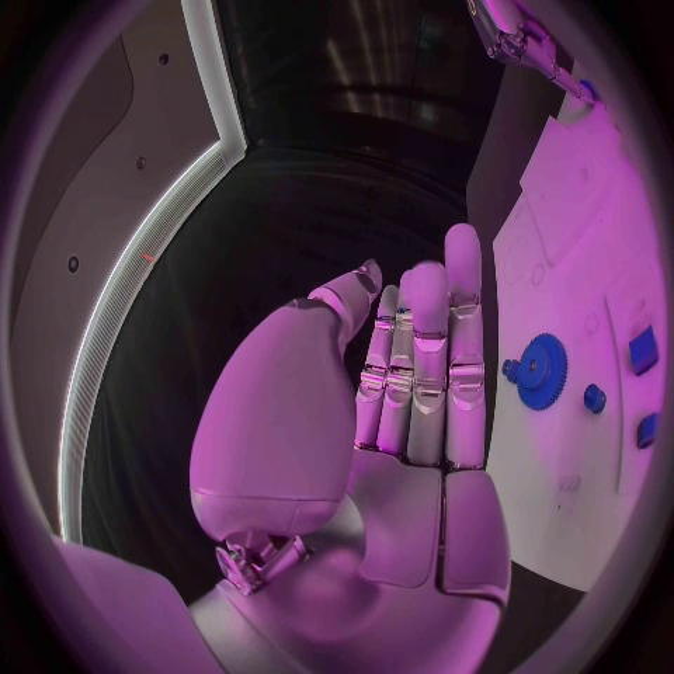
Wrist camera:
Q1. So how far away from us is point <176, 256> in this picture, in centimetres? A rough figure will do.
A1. 83 cm.

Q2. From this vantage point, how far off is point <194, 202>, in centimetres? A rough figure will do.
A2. 98 cm.

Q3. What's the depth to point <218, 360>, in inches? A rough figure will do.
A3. 24 in.

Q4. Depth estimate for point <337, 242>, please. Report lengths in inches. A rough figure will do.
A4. 30 in.

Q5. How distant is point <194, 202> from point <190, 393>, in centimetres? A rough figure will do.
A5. 110 cm.

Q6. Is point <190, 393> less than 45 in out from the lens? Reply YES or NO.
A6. YES.

